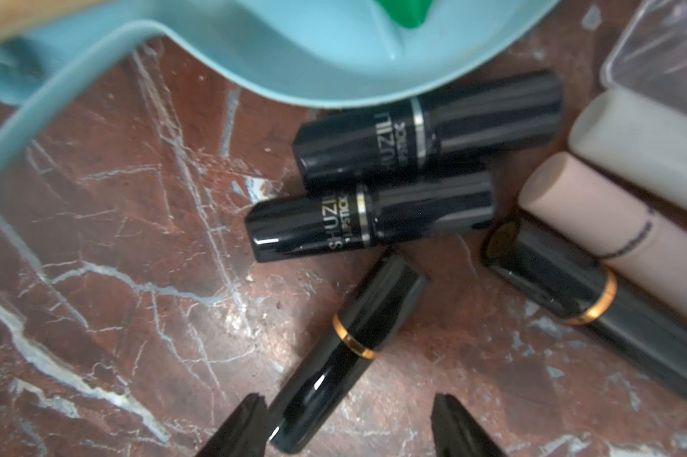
true length of the black gold-banded lipstick: 77mm
camera depth of the black gold-banded lipstick: 95mm
the black gold-banded lipstick_width: 18mm
